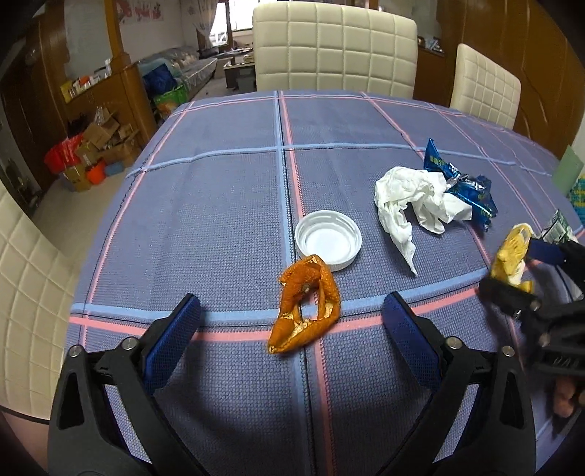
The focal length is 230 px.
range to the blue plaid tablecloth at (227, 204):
16.4 centimetres
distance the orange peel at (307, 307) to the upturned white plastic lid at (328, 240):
4.2 centimetres
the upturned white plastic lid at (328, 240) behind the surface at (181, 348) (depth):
5.1 centimetres
